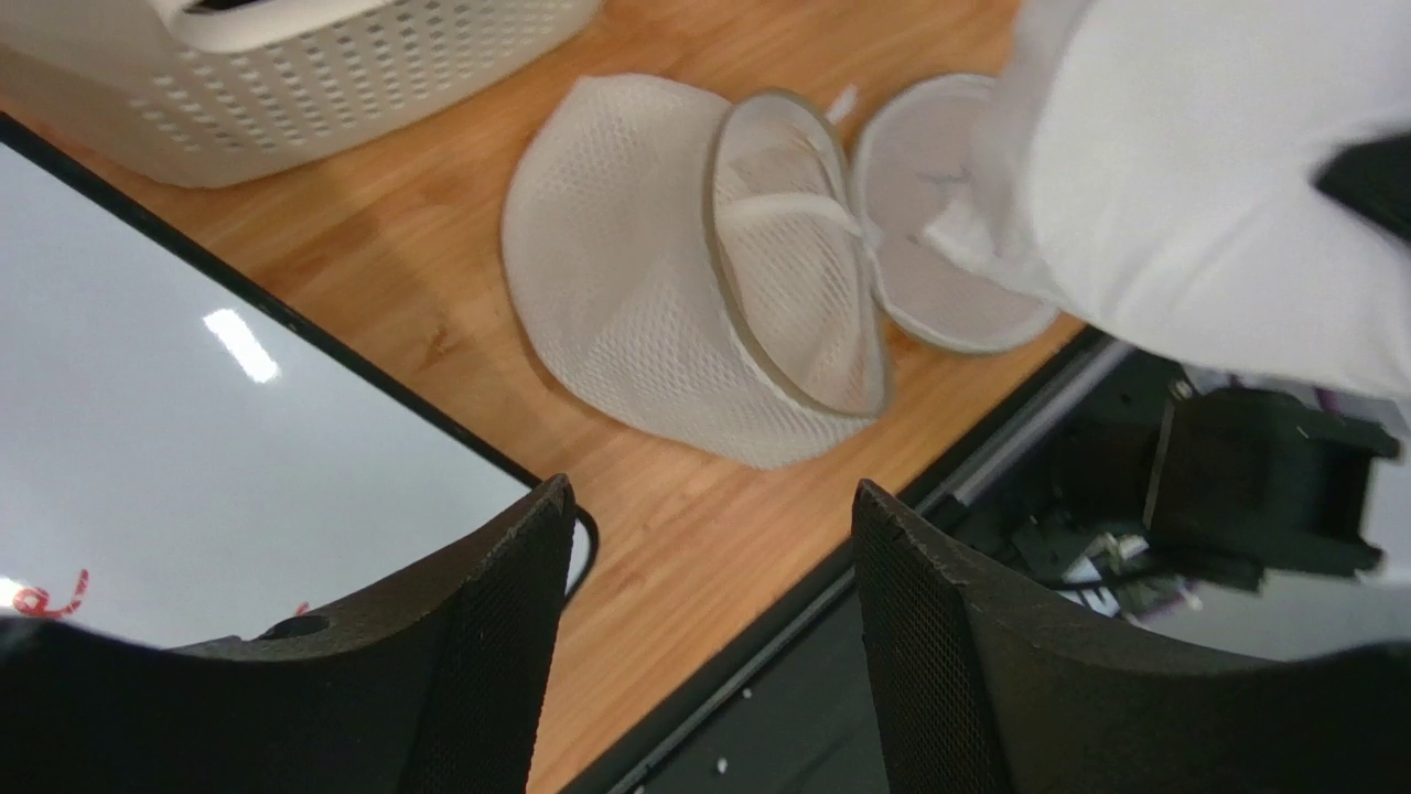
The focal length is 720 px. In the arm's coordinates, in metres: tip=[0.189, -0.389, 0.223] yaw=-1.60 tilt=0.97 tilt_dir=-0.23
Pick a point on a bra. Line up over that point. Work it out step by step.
Bra: pixel (625, 265)
Where the gripper would land: (590, 470)
Error right in the image ≈ 0.004 m
Error up in the image ≈ 0.083 m
Image right, in the arm's axes = (cos(yaw), sin(yaw)) = (cos(-1.60), sin(-1.60)) = (-0.029, -1.000)
Image up, in the arm's axes = (-sin(yaw), cos(yaw)) = (1.000, -0.029)
Move = error right × image right + error up × image up = 0.004 × (-0.029, -1.000) + 0.083 × (1.000, -0.029) = (0.083, -0.006) m
New position = tip + move = (0.189, -0.389) + (0.083, -0.006) = (0.272, -0.395) m
Distance to move = √(0.083² + (-0.006)²) = 0.083 m
Lined up before moving (within 0.02 m)? 0.083 ≥ 0.02, so no
